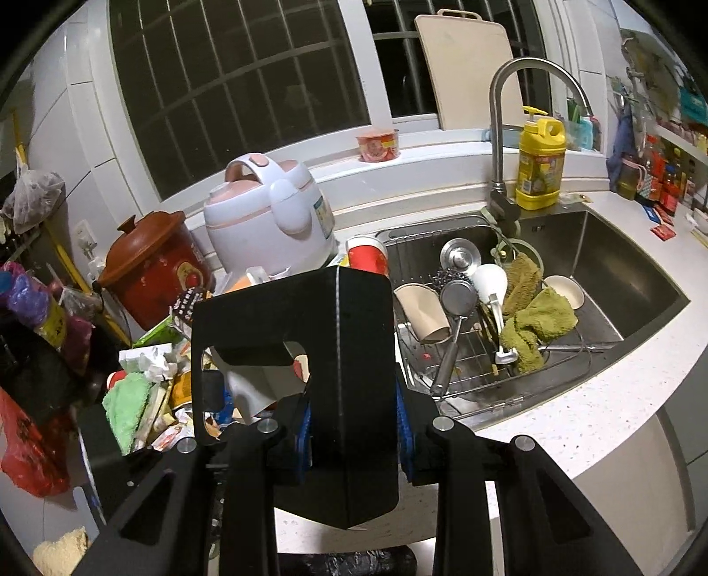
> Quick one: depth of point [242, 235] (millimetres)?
357 millimetres
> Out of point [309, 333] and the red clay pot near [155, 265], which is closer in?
Point [309, 333]
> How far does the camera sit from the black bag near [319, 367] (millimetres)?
89 millimetres
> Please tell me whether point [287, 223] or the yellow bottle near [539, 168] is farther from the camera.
The yellow bottle near [539, 168]
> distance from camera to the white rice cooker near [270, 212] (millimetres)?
349 millimetres
